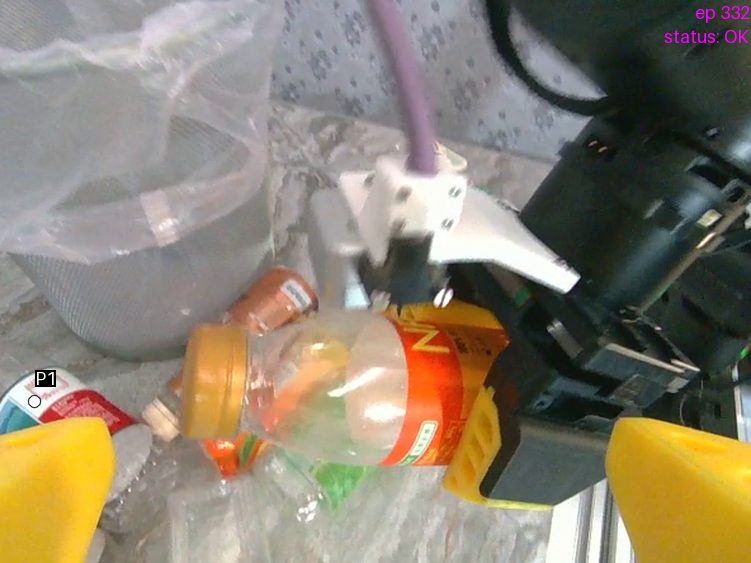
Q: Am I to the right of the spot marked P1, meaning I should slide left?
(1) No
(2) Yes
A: (2)
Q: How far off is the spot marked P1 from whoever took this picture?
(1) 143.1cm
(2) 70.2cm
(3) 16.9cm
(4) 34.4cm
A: (4)
